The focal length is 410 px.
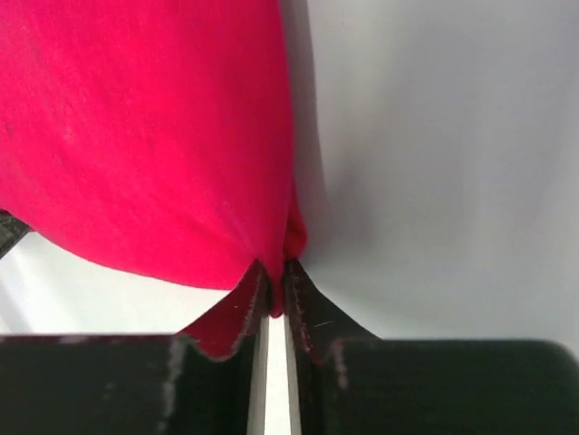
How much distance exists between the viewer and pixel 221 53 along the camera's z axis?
12.0 centimetres

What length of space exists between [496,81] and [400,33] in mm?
25

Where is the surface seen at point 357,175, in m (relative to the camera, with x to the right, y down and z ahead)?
(0.020, -0.013, 0.123)

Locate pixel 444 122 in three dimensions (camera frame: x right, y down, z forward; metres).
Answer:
(0.039, -0.024, 0.102)

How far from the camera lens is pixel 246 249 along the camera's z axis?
0.147 meters

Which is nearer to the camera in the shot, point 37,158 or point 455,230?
point 455,230

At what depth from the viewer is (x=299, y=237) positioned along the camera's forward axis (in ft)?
0.468

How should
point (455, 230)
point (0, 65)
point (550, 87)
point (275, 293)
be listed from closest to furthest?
point (550, 87) < point (455, 230) < point (275, 293) < point (0, 65)

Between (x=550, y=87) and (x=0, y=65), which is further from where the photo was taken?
(x=0, y=65)

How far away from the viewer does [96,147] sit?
173mm

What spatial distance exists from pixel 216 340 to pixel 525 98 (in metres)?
0.084

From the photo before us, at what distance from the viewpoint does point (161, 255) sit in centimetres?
17.9

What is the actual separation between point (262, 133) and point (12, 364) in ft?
0.339

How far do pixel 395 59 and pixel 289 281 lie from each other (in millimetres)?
68

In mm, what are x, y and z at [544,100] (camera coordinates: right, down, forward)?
(56, -26, 89)

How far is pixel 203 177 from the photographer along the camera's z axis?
144mm

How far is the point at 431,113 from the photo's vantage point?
0.338 ft

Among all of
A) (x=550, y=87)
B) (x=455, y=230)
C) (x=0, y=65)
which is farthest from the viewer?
(x=0, y=65)

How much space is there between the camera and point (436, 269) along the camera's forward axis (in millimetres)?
124

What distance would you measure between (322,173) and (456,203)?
4.1cm

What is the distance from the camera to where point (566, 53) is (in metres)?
0.083

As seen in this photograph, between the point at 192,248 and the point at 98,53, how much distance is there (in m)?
0.082

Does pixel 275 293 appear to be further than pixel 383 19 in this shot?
Yes
